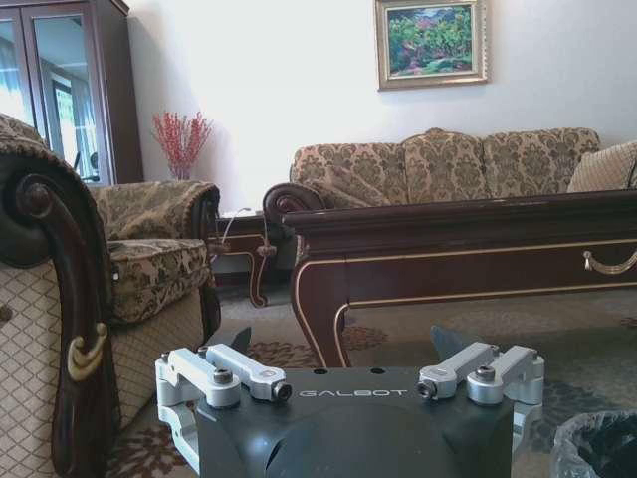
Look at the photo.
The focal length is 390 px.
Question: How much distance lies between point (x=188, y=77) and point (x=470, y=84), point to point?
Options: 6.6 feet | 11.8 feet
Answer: 6.6 feet

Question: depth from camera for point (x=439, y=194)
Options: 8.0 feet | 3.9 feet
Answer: 8.0 feet

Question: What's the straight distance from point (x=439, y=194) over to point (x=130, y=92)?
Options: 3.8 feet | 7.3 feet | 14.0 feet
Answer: 7.3 feet

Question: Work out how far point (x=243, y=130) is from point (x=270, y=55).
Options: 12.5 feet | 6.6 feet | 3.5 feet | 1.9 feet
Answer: 1.9 feet

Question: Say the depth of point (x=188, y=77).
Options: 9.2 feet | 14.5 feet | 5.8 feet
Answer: 9.2 feet

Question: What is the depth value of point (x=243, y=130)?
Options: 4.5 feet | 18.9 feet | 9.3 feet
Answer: 9.3 feet

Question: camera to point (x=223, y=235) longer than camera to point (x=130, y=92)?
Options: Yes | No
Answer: No

